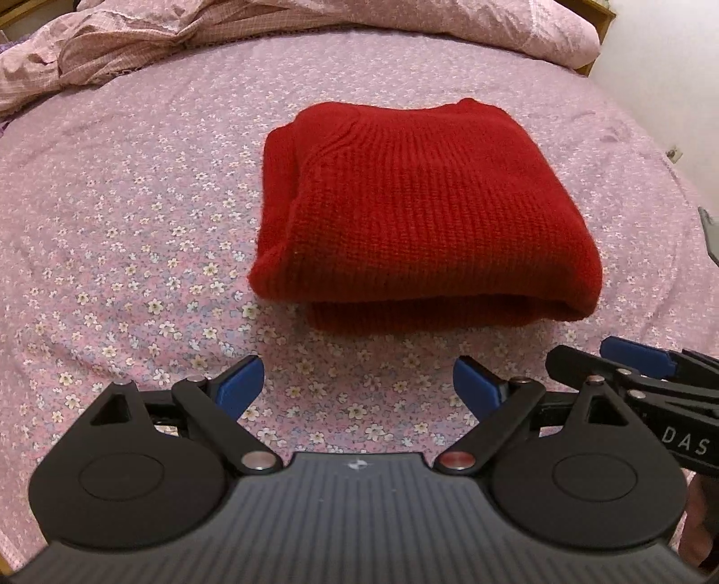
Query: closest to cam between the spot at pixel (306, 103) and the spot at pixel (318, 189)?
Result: spot at pixel (318, 189)
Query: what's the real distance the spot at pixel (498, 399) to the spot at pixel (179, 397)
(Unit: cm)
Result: 9.5
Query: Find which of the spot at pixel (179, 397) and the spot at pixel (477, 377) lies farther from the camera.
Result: spot at pixel (477, 377)
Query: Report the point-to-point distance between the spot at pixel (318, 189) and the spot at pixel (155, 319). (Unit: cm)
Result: 14.7
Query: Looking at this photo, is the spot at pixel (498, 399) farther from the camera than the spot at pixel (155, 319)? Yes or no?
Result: No.
